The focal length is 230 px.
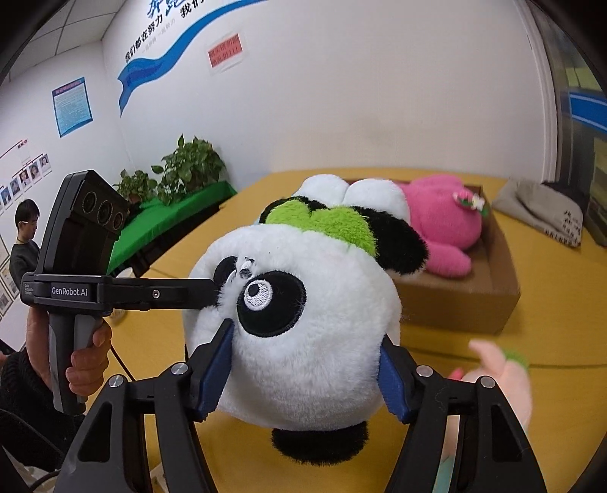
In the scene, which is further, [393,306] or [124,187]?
[124,187]

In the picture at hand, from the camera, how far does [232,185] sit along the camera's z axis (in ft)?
4.556

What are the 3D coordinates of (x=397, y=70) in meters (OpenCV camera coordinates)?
(0.387, -0.769, 0.651)

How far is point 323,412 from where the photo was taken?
9.4 centimetres

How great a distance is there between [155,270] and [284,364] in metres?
0.681

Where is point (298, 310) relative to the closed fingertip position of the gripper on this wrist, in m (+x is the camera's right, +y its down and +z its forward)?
(-0.003, -0.013, -0.021)

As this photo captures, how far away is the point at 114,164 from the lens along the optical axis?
5.451 ft

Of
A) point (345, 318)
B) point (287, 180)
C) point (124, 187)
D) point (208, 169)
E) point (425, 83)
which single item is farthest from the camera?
point (124, 187)

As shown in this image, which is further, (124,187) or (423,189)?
(124,187)

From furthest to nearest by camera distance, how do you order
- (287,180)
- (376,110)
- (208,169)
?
(208,169)
(287,180)
(376,110)

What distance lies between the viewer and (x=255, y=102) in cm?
98.9

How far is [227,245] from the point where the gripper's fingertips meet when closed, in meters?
0.066

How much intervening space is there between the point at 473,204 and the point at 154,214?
1526 millimetres

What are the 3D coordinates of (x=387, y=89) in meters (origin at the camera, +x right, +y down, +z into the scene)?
(0.354, -0.705, 0.727)

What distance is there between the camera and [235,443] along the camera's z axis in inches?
8.28

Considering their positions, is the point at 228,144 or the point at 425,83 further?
the point at 228,144

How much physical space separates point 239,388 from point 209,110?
58.43 inches

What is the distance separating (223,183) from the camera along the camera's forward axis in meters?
1.370

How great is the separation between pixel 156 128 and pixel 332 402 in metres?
2.043

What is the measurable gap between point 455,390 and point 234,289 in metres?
0.117

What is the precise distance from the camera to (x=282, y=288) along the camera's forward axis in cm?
11.4

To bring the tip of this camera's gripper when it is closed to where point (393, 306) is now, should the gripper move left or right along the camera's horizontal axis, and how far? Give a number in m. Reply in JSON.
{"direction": "right", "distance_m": 0.045}

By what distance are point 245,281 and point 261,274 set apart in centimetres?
1.0

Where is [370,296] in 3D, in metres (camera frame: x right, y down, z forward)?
(0.032, 0.017, 0.107)

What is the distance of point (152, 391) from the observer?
62mm

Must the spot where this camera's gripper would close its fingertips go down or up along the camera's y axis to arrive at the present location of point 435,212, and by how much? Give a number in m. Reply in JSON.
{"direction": "up", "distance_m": 0.121}

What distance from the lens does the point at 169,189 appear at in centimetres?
125.6
